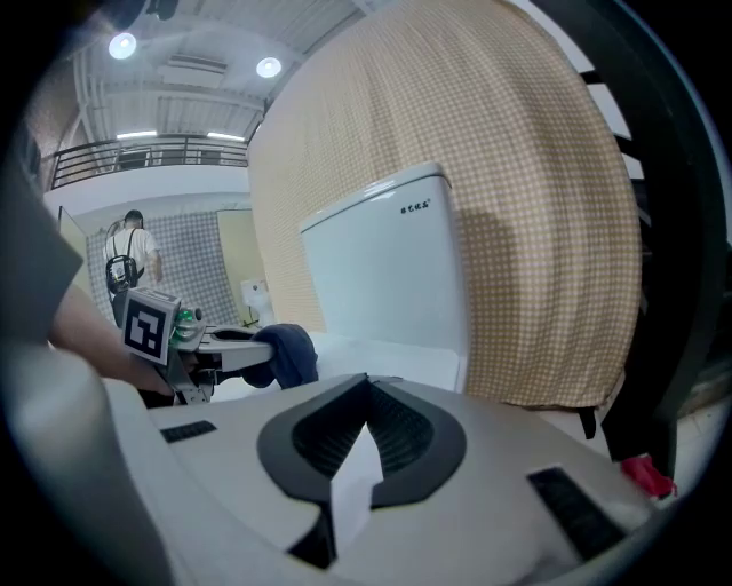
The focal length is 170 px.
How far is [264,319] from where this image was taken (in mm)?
2005

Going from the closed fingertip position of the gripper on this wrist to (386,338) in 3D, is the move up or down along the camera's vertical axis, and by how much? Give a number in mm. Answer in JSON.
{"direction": "down", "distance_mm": 38}

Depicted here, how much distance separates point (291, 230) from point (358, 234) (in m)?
0.655

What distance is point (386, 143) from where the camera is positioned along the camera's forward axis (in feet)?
1.405

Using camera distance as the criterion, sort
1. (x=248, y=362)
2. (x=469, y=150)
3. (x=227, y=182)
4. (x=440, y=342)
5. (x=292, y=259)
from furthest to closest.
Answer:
(x=227, y=182), (x=292, y=259), (x=469, y=150), (x=440, y=342), (x=248, y=362)

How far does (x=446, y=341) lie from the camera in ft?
0.849

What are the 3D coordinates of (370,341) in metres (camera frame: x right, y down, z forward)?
(0.006, 0.106, 0.352)

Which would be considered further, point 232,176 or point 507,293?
point 232,176

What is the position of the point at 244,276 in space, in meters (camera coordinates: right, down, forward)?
(-1.770, -0.210, 2.185)

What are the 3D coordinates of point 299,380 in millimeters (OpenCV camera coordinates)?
(-93, 124, 214)

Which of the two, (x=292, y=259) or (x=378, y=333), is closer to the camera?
(x=378, y=333)

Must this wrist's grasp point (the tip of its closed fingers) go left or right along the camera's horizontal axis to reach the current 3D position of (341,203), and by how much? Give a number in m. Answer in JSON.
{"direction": "left", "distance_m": 0.042}

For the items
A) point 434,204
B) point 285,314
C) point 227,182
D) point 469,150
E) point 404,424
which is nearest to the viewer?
point 404,424

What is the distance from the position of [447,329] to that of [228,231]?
2.908 meters

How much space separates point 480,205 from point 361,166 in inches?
15.01

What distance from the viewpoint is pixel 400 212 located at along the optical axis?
0.822 feet

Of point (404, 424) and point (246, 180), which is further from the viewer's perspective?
point (246, 180)

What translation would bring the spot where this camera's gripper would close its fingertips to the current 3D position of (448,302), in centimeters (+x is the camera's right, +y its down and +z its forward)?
(13.1, -3.5, 14.0)

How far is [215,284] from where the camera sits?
1.912m

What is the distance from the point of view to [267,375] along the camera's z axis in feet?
0.697

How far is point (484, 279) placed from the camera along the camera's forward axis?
39.1 centimetres

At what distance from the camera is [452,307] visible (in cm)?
24.5

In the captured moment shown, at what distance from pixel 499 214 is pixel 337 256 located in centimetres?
39.2

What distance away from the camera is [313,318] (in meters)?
0.876

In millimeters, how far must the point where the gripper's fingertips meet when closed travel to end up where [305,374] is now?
152

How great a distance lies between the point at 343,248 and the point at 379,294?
0.115 meters

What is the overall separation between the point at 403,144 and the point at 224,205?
11.393 ft
